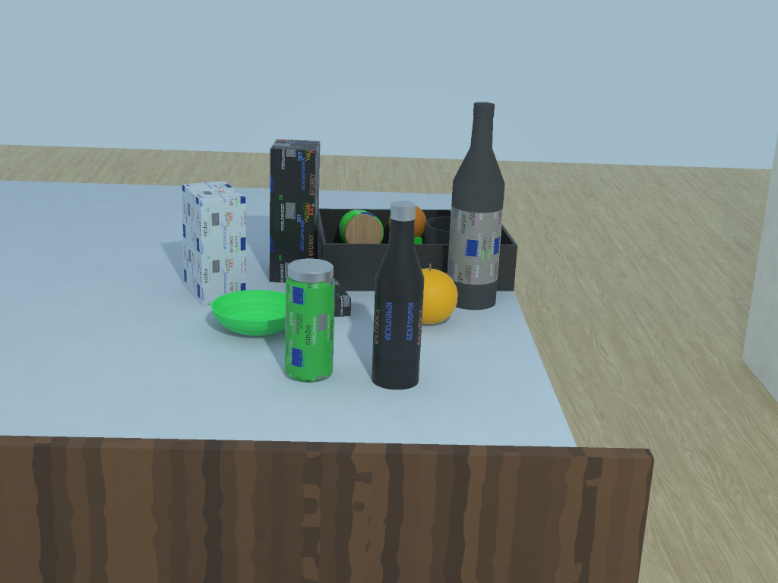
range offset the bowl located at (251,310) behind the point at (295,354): 0.2 m
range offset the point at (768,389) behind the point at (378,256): 1.7 m
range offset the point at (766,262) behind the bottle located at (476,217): 1.8 m
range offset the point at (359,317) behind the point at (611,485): 0.6 m
